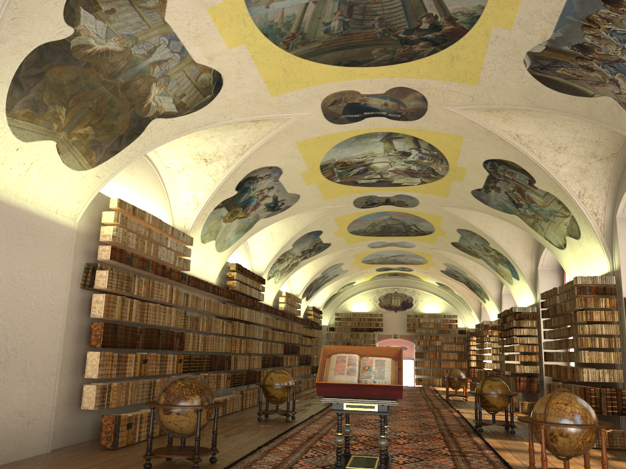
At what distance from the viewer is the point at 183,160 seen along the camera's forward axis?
13.8 metres

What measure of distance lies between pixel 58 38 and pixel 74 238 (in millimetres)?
3911

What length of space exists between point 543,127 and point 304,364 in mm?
21661

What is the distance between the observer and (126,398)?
11093mm

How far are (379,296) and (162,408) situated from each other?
3128 cm

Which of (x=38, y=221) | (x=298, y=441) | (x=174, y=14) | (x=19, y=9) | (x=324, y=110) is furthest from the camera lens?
(x=324, y=110)

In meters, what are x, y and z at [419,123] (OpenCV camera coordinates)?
(2.60, -2.97, 13.20)

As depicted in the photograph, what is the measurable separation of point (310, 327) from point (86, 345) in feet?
76.0

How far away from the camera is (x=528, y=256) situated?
20.5 metres

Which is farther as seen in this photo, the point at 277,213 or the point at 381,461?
the point at 277,213

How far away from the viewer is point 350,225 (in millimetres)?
23131

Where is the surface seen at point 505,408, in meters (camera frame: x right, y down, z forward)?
(5.20, 4.41, 14.61)

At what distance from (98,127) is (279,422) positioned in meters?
9.09

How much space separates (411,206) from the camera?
804 inches

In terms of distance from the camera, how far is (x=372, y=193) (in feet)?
63.0

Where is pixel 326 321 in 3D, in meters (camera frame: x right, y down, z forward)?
(1.00, 5.52, 39.26)

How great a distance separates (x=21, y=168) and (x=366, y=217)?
50.2 feet

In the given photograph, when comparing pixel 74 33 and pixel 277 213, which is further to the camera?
pixel 277 213

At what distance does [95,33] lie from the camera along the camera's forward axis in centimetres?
802

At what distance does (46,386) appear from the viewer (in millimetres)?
9483

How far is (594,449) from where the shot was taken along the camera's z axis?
458 inches

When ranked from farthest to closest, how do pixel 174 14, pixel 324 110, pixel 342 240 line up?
pixel 342 240 > pixel 324 110 > pixel 174 14

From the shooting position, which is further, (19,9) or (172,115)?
(172,115)
